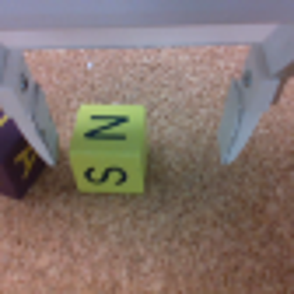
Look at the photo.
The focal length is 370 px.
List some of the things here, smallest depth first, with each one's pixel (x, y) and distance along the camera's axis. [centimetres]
- yellow-green letter cube: [110, 141]; 17.7 cm
- dark purple letter cube: [19, 166]; 18.4 cm

